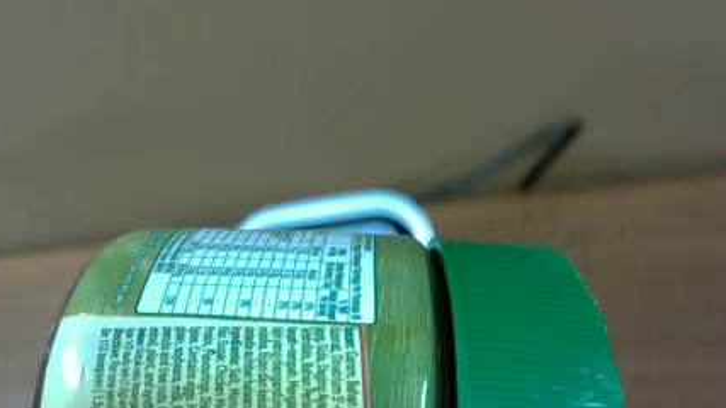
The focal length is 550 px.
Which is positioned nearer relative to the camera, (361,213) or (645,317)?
(361,213)

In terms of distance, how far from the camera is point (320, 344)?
73mm

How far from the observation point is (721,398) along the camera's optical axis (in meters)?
0.260

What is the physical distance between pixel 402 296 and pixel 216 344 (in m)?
0.027

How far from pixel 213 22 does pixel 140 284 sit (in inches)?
7.51

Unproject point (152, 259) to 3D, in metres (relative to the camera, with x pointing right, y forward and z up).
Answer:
(-0.033, 0.082, -0.009)

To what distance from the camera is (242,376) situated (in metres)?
0.070

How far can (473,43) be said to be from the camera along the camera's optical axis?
25.9 centimetres

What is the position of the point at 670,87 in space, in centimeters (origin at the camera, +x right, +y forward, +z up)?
(14.7, 28.6, 5.6)

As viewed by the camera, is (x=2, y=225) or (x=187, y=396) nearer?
(x=187, y=396)

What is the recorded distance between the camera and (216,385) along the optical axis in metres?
0.069

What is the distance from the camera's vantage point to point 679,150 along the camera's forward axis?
1.054ft

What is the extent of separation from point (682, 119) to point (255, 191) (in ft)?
0.766

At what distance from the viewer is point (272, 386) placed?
0.069 m

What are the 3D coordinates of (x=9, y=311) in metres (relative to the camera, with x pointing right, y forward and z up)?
(-0.237, 0.341, -0.072)

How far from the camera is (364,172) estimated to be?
0.324 metres

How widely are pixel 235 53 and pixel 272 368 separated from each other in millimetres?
211

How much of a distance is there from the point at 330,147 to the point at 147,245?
22.5 centimetres

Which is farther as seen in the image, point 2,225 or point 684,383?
point 2,225

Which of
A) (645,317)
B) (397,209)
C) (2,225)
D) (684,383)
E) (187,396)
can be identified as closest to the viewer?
(187,396)

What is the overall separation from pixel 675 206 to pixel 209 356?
0.318 metres

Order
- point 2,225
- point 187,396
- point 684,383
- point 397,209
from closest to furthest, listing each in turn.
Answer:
point 187,396, point 397,209, point 684,383, point 2,225

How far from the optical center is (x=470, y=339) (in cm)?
7.8
